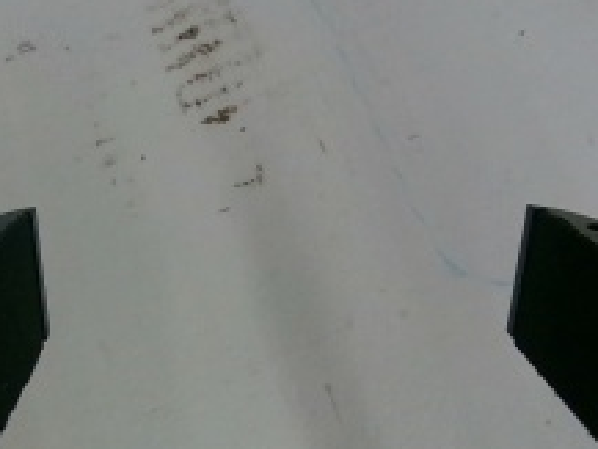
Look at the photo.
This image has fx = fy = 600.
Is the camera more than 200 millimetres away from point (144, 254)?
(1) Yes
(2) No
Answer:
(1) Yes
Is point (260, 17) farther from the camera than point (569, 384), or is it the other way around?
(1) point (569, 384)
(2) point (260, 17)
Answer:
(2) point (260, 17)
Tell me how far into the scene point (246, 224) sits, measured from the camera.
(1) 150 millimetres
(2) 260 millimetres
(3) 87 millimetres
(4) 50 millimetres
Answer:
(2) 260 millimetres
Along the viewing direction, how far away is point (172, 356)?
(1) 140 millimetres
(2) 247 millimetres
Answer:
(2) 247 millimetres
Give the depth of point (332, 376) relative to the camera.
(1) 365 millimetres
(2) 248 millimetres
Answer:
(2) 248 millimetres
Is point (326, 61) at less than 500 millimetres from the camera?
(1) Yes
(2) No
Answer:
(1) Yes
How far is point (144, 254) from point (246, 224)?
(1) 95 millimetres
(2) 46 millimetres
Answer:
(2) 46 millimetres
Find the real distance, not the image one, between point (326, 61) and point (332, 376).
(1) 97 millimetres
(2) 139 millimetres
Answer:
(2) 139 millimetres
